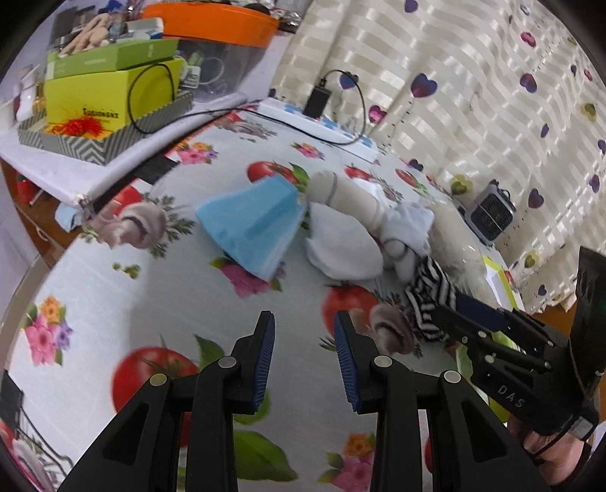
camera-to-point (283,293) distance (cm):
18.2
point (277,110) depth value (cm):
38.2
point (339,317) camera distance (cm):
11.2
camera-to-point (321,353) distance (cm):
16.2
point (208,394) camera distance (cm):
6.0
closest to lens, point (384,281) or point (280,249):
point (280,249)
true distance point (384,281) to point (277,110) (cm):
36.7
